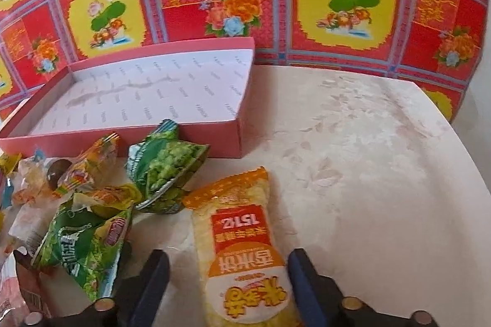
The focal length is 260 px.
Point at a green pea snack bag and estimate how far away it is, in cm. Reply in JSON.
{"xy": [161, 163], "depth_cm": 13.7}
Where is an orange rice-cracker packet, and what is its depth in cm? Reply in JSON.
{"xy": [248, 298], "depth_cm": 9.3}
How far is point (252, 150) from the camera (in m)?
0.18
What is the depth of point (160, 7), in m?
0.24
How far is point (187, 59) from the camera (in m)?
0.28
